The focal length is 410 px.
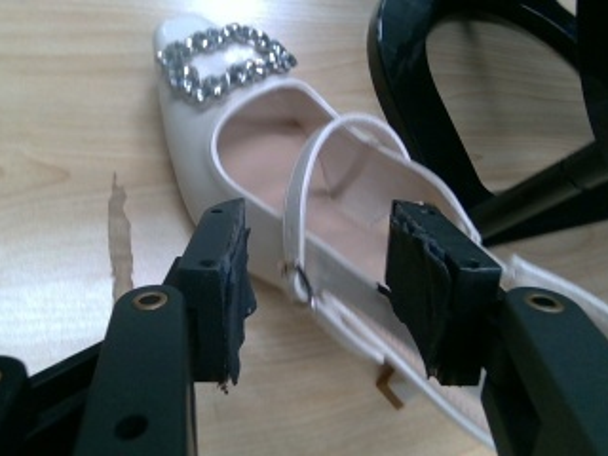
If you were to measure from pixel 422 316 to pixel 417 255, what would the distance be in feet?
0.043

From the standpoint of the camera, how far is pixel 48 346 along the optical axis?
149 millimetres

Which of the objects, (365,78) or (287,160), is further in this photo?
(365,78)

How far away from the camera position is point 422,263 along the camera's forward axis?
0.090m

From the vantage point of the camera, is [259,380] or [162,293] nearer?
[162,293]

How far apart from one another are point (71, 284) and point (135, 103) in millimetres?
95

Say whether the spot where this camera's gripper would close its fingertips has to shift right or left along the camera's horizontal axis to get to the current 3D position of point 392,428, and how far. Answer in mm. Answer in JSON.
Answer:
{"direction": "right", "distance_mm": 37}

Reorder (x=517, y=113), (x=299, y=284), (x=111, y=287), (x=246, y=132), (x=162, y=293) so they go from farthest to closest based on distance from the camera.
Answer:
(x=517, y=113), (x=246, y=132), (x=111, y=287), (x=299, y=284), (x=162, y=293)

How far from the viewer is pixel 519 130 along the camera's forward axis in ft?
1.017

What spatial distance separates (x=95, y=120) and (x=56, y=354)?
0.351 feet

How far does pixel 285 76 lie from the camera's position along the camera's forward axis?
0.189 meters

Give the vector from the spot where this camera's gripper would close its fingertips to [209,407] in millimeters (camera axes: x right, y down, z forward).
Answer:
(-40, 70, 50)

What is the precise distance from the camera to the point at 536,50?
36.4 centimetres

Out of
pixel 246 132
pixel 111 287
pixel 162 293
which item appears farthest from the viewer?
pixel 246 132

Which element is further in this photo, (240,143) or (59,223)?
(240,143)

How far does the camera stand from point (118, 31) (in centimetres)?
21.4

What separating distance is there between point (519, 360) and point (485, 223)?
0.165 meters

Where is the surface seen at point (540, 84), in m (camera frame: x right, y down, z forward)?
(0.191, -0.116, 0.345)

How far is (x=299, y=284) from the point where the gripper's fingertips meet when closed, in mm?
17

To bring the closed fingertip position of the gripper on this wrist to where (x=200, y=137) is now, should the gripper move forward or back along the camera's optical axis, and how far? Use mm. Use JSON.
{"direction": "forward", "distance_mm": 64}

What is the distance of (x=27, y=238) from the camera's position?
0.160 metres

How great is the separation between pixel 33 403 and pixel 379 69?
0.260 m

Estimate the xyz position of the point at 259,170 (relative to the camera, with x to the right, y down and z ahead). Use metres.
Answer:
(-0.022, -0.028, 0.199)

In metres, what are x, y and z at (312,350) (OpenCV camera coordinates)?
(0.004, 0.056, 0.187)

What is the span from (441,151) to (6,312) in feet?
0.770

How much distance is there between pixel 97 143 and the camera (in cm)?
18.6

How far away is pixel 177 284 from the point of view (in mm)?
76
